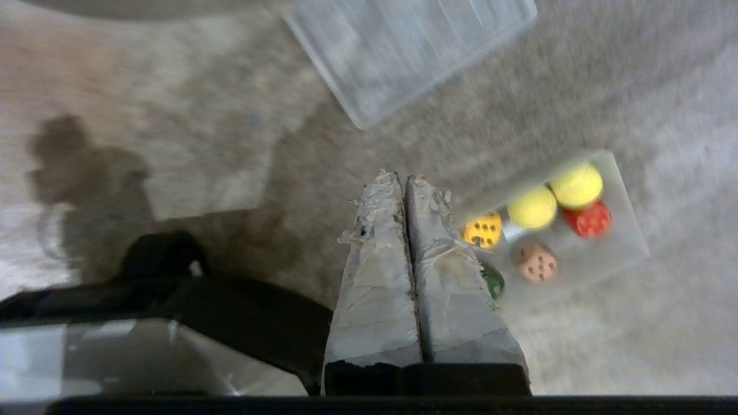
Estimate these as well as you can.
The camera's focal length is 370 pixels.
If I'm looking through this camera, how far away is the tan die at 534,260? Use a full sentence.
Looking through the camera, the tan die at 534,260 is about 55.6 cm away.
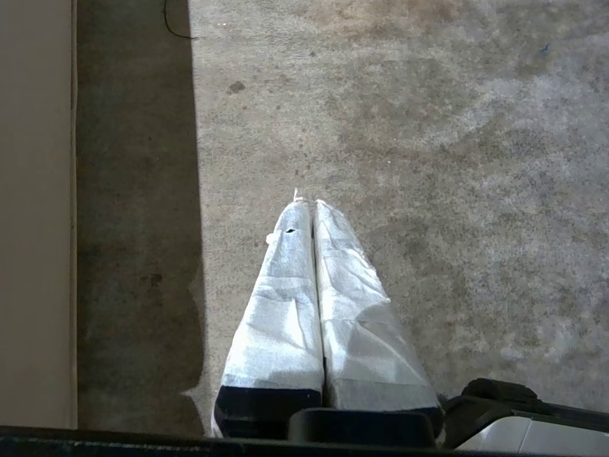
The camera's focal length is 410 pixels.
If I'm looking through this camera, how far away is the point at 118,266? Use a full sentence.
Looking through the camera, the point at 118,266 is about 60.5 cm away.
